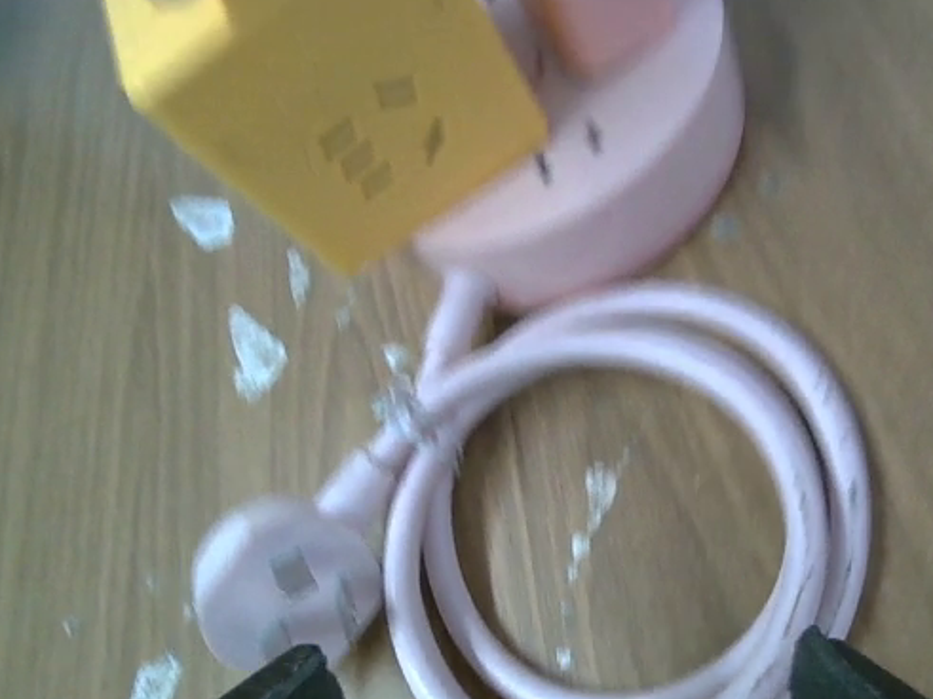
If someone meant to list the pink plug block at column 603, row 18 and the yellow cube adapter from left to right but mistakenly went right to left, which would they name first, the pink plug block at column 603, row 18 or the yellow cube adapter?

The pink plug block.

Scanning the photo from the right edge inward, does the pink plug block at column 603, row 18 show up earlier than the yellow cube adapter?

Yes.

